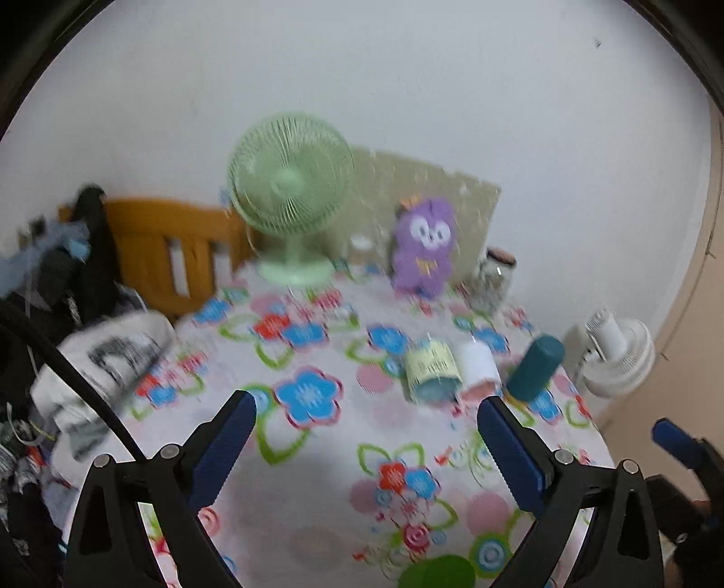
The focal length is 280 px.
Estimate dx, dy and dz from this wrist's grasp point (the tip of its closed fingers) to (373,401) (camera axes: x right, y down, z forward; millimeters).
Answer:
(11, 73, 209)

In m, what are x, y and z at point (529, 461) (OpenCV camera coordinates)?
(0.047, 0.041, 0.061)

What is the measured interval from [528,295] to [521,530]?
2.207 ft

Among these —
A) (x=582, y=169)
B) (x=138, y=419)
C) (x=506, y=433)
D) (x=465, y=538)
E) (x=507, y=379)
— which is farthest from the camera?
(x=582, y=169)

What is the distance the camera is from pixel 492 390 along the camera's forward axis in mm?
347

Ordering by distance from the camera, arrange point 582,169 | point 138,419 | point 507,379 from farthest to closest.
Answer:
point 582,169, point 507,379, point 138,419

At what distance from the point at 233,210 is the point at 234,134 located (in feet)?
0.64

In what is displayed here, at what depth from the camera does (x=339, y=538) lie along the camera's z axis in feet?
0.62

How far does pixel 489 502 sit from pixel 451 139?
672mm

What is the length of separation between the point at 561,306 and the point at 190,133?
1.19 m

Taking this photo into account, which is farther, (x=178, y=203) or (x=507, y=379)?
(x=178, y=203)

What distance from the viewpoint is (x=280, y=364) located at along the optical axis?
36.1cm

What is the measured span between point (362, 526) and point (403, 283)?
48.9 cm

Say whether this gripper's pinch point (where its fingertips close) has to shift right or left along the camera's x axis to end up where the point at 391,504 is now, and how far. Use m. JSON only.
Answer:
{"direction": "right", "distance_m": 0.026}

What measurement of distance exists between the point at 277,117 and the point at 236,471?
0.48m

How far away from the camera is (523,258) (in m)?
0.66

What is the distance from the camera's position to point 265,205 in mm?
412

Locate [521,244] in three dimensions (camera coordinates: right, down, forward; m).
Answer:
(0.419, -0.192, 0.640)

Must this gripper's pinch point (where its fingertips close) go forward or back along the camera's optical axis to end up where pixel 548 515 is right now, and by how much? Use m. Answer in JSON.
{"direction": "back", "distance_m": 0.090}

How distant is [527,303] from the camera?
0.73m

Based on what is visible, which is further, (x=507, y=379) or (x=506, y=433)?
(x=507, y=379)

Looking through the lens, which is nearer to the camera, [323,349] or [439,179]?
[323,349]

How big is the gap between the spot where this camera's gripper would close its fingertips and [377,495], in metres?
0.18

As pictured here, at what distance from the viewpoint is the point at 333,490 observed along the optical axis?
0.758ft

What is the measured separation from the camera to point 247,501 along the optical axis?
0.20m

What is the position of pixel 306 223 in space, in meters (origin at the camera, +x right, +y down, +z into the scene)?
(-0.102, -0.161, 0.458)

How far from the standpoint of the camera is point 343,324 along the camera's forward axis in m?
0.47
